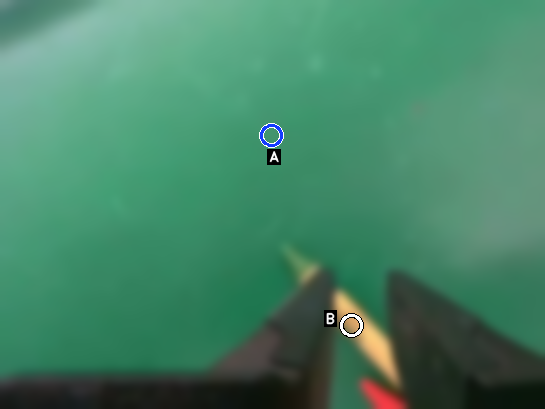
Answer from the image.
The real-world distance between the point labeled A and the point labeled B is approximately 7.2 cm.
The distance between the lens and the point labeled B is 13.4 cm.
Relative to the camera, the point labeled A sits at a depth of 14.9 cm.
